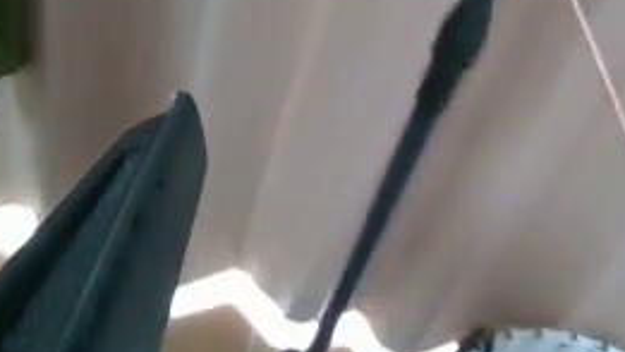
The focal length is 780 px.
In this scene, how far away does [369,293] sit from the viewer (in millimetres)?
1175

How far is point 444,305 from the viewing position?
1.156m

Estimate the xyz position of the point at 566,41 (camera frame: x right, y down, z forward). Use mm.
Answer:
(265, -139, 784)

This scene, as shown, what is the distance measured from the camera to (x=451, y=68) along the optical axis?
32.75 inches

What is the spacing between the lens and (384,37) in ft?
2.688

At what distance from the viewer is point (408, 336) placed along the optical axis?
1.226m

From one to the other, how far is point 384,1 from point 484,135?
0.700 feet

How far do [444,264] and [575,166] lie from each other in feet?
0.859

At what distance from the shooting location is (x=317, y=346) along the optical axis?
1207 mm

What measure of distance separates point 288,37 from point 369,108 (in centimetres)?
12.7

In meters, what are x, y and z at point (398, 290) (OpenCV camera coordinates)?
(0.131, 0.171, 1.155)

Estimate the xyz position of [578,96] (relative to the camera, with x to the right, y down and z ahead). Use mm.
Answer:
(295, -87, 834)

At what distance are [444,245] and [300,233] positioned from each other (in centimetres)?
19.7

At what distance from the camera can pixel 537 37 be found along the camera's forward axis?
785 mm

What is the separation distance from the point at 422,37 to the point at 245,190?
350mm

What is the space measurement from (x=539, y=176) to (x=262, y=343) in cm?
51.6

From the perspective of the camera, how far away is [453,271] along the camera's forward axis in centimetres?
110.0

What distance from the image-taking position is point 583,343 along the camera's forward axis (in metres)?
0.821
